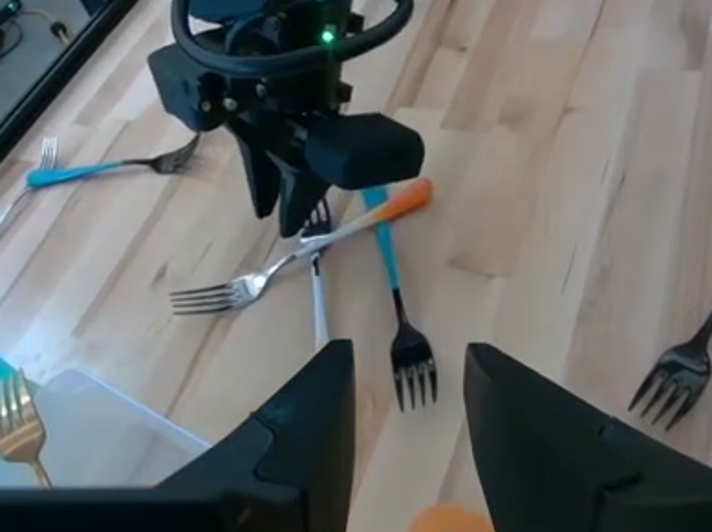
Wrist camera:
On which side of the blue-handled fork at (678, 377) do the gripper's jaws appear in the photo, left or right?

left

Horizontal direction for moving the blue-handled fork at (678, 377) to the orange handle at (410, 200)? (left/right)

left

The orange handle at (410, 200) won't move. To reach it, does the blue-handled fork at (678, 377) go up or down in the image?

up

